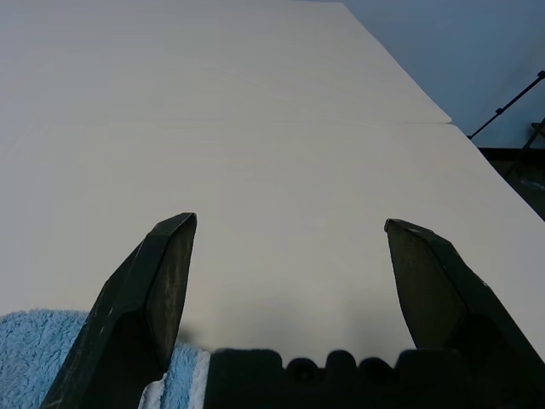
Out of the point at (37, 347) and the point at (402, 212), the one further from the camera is the point at (402, 212).
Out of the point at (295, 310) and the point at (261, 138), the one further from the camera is the point at (261, 138).
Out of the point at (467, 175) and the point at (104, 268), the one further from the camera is the point at (467, 175).
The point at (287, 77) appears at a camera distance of 442 mm.
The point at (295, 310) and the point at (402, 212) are 123 mm apart.
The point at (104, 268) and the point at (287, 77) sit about 333 mm from each other.
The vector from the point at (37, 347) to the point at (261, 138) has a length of 246 mm.
